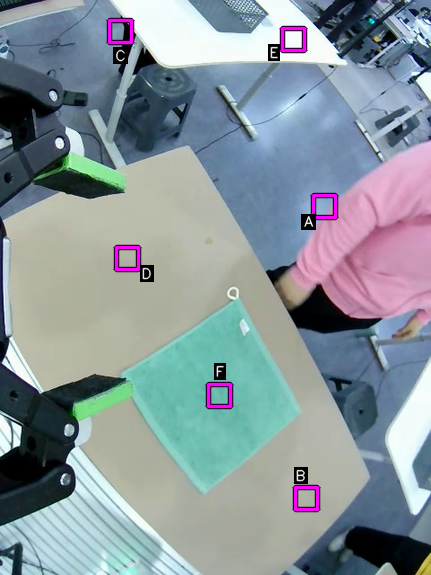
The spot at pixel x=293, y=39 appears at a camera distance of 121 centimeters.
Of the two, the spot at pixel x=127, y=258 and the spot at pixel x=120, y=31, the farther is the spot at pixel x=120, y=31.
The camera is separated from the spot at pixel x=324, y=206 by 229 centimeters.
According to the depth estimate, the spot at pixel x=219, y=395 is 72 centimeters from the camera.
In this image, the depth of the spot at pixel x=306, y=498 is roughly 77 centimeters.
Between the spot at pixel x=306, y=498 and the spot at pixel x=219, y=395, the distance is 44 centimeters.
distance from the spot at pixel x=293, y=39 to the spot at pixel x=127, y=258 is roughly 137 centimeters
